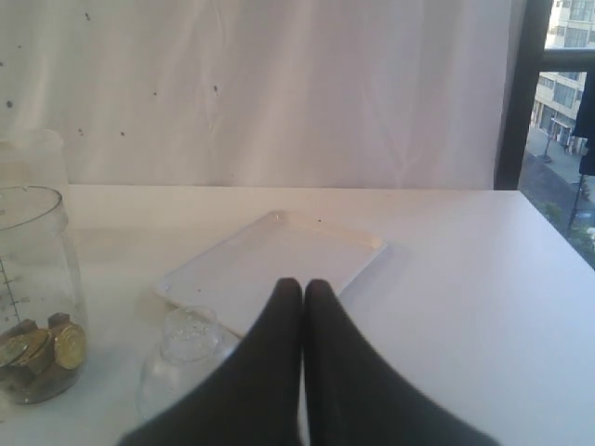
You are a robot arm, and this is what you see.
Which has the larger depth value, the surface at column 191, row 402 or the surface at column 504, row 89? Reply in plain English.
Between the surface at column 191, row 402 and the surface at column 504, row 89, the object deeper in the scene is the surface at column 504, row 89.
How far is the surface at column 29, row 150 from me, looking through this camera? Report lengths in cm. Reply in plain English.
The surface at column 29, row 150 has a depth from the camera of 55.2 cm.
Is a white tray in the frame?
Yes
